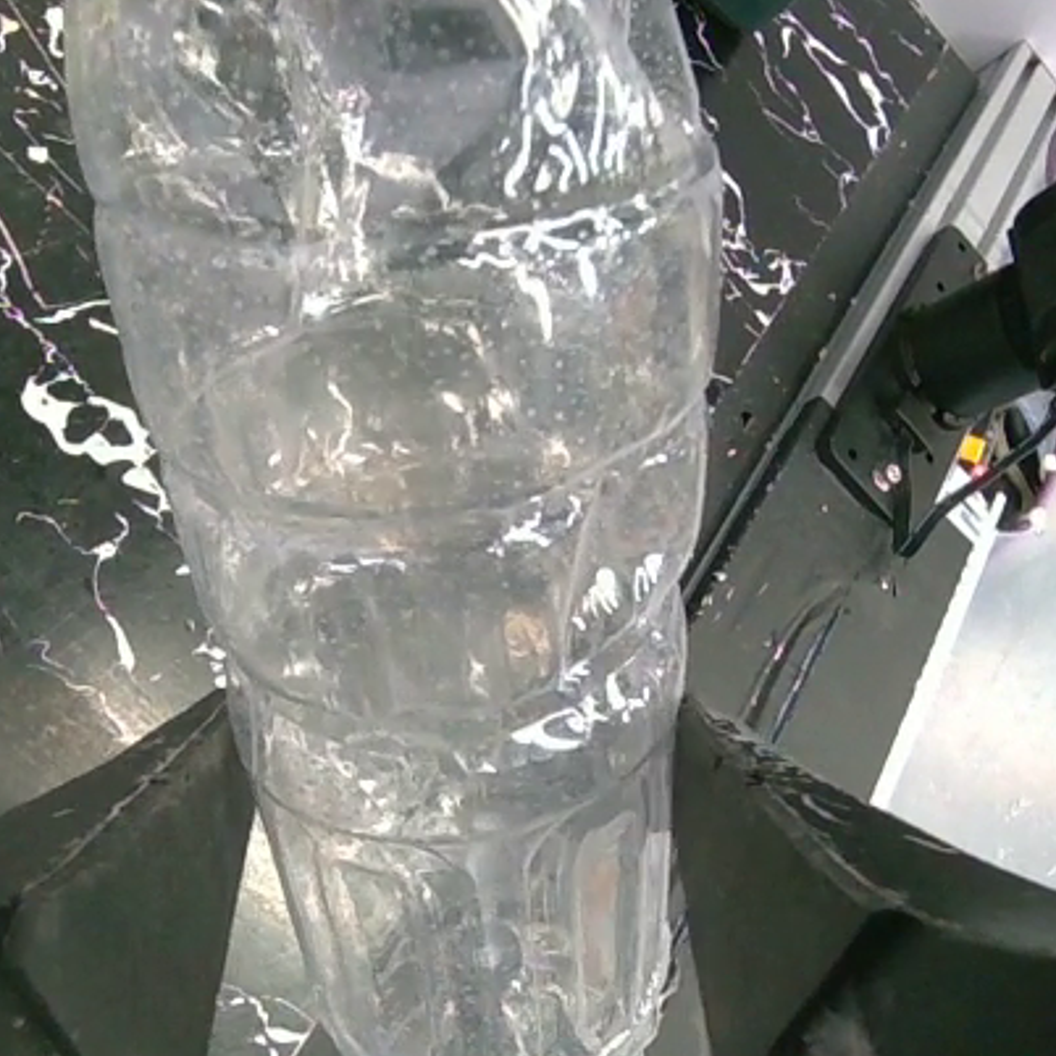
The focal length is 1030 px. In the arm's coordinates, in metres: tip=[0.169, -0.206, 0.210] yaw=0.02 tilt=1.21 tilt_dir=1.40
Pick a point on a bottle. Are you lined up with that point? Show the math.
Bottle: pixel (405, 182)
Where the gripper would land if it went straight down: (458, 717)
Gap right in the image ≈ -0.036 m
Gap up in the image ≈ 0.037 m
Image right, in the arm's axes = (cos(yaw), sin(yaw)) = (cos(0.02), sin(0.02)) = (1.000, 0.020)
Image up, in the arm's axes = (-sin(yaw), cos(yaw)) = (-0.020, 1.000)
Move = gap right × image right + gap up × image up = -0.036 × (1.000, 0.020) + 0.037 × (-0.020, 1.000) = (-0.037, 0.036) m
Goal = tip + move = (0.169, -0.206) + (-0.037, 0.036) = (0.132, -0.170) m
Length of the move = √((-0.037)² + 0.036²) = 0.052 m
Lined up (within 0.02 m)? 0.052 ≥ 0.02, so no
